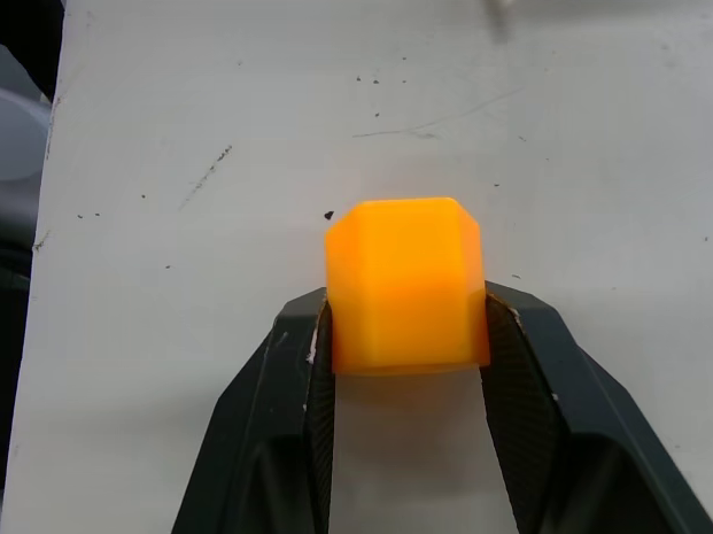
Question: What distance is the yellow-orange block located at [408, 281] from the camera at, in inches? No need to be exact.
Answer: Approx. 3 inches.

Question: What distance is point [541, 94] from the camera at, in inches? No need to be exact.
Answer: Approx. 5 inches.

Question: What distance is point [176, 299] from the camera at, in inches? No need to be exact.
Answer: Approx. 4 inches.

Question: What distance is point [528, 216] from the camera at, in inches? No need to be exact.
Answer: Approx. 4 inches.

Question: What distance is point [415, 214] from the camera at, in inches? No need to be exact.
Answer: Approx. 3 inches.

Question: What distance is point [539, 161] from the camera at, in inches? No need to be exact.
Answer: Approx. 4 inches.

